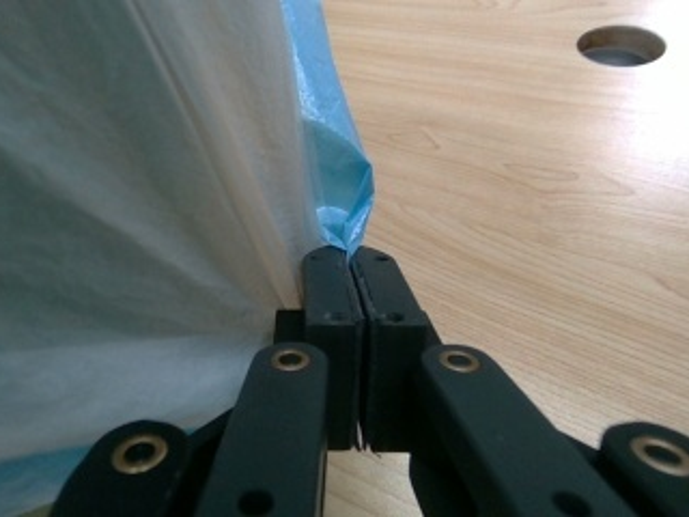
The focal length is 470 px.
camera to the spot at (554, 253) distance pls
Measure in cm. 22.2 cm
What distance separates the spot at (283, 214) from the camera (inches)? 5.2 in
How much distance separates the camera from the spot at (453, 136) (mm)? 279 mm
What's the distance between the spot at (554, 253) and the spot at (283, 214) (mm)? 144 mm
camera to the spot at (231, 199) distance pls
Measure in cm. 11.9 cm
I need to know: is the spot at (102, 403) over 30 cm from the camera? no
